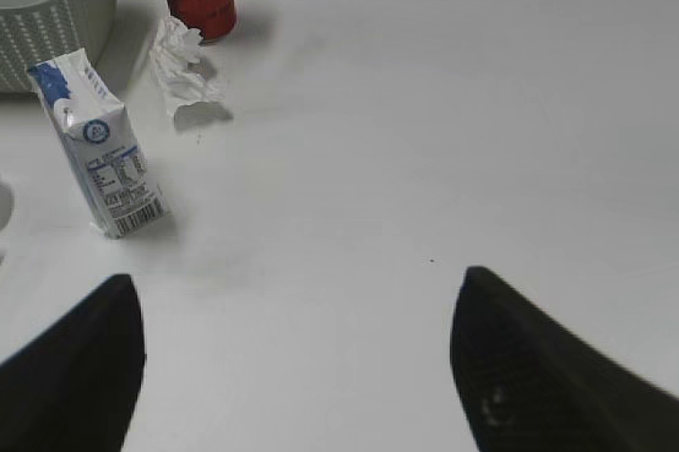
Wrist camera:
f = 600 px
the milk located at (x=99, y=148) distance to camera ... 34.9 cm.
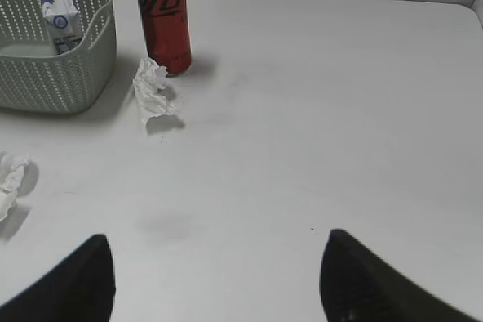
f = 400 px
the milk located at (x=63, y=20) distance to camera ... 46.2 cm.
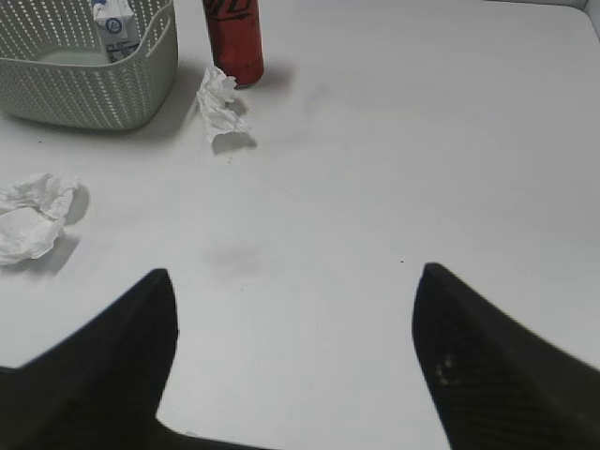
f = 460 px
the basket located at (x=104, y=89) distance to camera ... 44.0 cm.
